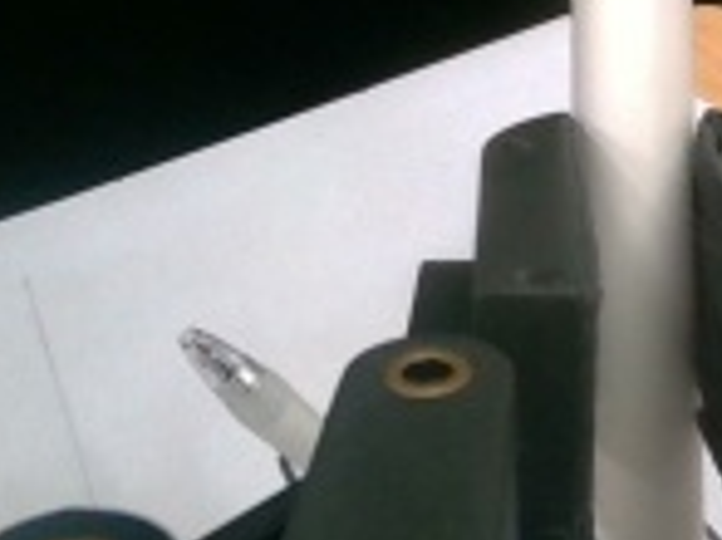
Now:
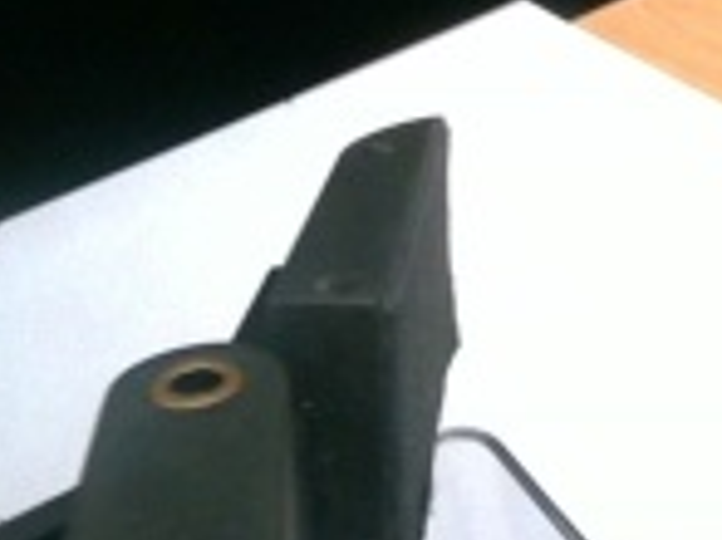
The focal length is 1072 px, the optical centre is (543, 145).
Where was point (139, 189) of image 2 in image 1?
[239, 157]
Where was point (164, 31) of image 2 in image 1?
[240, 17]
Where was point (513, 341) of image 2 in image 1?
hidden
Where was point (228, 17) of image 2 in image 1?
[297, 7]
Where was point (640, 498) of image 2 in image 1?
hidden
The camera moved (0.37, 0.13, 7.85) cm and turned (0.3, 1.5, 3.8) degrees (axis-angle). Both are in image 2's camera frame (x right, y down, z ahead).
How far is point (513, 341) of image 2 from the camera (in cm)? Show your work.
Same point in image 1: hidden, so can't triangulate
Estimated depth ≈ 31.7 cm
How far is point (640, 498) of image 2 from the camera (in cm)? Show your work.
Same point in image 1: hidden, so can't triangulate
Estimated depth ≈ 26.5 cm
